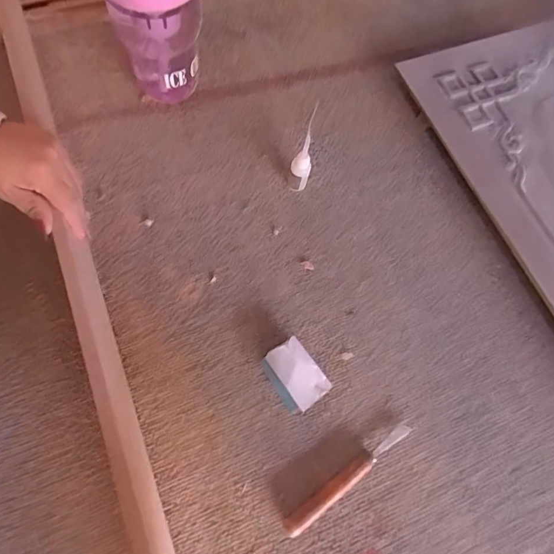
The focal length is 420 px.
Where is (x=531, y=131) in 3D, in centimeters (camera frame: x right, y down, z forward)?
(33.6, -19.3, 55.7)

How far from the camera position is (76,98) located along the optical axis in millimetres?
532

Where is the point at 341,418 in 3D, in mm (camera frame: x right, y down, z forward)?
(67, 146, 450)

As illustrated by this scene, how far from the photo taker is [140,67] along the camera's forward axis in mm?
479

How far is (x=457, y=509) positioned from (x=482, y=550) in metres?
0.038

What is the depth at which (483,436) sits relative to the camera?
458mm

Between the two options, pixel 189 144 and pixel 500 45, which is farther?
pixel 500 45

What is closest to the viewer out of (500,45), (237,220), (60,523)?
(60,523)

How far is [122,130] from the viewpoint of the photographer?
1.710ft

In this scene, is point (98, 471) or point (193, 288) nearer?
point (98, 471)

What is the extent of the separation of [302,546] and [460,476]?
0.172 meters

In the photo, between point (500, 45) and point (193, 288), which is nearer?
point (193, 288)

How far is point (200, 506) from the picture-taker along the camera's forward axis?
41.2 cm

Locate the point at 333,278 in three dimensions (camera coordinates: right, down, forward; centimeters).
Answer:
(6.7, 0.1, 50.0)

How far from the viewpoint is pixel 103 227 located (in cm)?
48.6

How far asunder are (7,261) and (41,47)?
306 millimetres

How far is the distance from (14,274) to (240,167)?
287 millimetres

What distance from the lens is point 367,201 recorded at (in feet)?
1.766

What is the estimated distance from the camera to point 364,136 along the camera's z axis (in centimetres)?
57.0

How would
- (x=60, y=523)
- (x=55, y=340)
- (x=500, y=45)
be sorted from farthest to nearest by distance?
(x=500, y=45) → (x=55, y=340) → (x=60, y=523)

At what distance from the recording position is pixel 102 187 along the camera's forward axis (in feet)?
1.657

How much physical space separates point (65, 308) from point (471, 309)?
0.460 metres

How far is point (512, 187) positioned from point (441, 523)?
38.9 cm
